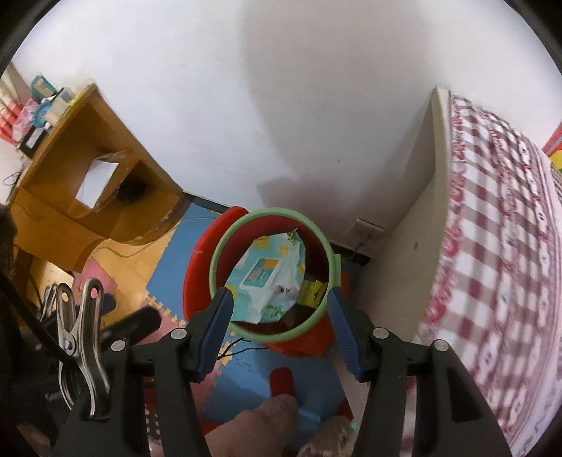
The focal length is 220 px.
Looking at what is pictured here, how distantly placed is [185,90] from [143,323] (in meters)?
0.408

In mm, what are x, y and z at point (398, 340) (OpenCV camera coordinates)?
(47, 42, 71)

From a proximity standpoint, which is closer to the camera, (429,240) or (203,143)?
(429,240)

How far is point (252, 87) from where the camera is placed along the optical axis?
0.906ft

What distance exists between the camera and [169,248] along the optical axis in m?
0.979

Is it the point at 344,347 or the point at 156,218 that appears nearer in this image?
the point at 344,347

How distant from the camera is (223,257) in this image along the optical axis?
1.354ft

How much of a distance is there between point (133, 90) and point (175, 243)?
2.516ft

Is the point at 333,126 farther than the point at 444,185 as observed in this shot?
Yes

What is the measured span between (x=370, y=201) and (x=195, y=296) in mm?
409

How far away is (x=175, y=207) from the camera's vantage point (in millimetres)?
944

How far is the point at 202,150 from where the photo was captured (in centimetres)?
52.5

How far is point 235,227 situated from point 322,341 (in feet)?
1.202

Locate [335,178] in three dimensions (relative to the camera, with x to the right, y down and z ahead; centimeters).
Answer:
(10.6, -11.5, 41.3)

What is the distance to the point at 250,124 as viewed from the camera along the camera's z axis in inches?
14.39

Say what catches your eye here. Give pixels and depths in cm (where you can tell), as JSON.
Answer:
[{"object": "red-checked cloth", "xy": [491, 246]}, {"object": "pack", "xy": [263, 281], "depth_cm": 36.2}]

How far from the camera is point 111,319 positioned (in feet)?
2.921

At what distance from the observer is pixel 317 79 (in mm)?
226
